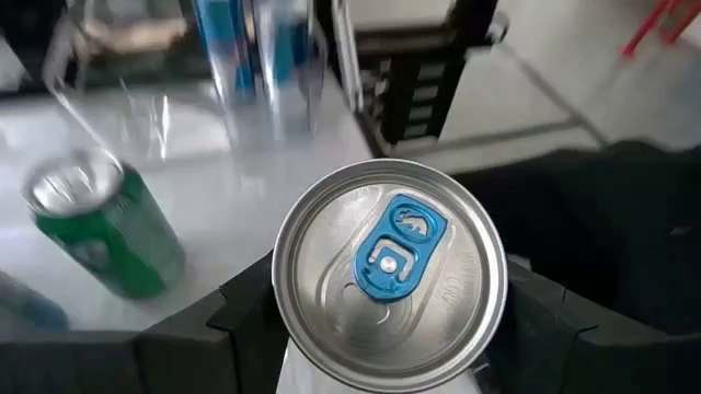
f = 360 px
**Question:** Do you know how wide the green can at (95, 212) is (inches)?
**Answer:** 2.6

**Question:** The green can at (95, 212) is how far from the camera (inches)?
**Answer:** 8.3

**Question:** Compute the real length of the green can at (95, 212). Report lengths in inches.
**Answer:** 4.9

